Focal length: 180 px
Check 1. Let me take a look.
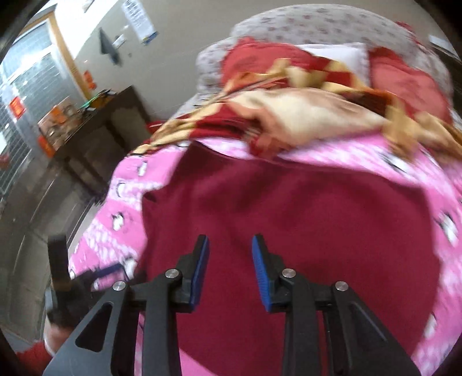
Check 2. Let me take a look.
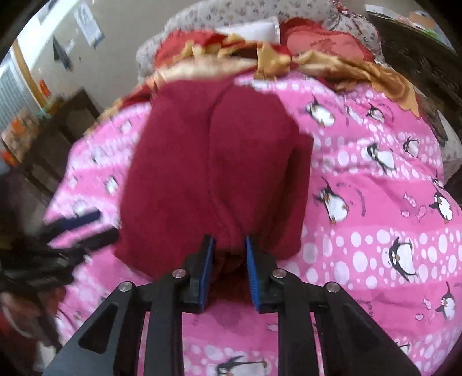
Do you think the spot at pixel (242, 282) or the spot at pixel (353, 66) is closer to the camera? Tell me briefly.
Going with the spot at pixel (242, 282).

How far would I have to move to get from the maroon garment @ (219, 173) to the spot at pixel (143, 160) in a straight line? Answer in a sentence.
I'd say 0.099 m.

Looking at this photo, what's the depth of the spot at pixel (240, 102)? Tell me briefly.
About 0.173 m.

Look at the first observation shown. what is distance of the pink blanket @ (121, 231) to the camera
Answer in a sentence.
The depth is 0.309 m.

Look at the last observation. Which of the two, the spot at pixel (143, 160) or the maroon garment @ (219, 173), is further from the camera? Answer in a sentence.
It would be the spot at pixel (143, 160).

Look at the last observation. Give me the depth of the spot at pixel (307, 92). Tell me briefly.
Somewhere near 0.226 m.

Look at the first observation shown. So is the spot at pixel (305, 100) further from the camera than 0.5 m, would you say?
No

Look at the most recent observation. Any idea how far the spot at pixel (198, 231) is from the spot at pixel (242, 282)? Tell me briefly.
approx 0.062 m

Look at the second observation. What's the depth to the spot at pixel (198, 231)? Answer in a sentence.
The camera is 0.146 m from the spot at pixel (198, 231).

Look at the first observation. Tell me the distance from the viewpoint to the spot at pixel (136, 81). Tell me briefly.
1.262 m or so.

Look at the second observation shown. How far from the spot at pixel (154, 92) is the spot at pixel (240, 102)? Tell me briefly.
About 0.273 m, straight-line.

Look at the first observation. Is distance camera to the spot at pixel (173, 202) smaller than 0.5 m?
Yes

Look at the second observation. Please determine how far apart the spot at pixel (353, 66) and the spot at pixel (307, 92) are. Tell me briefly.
Somewhere around 0.221 m.

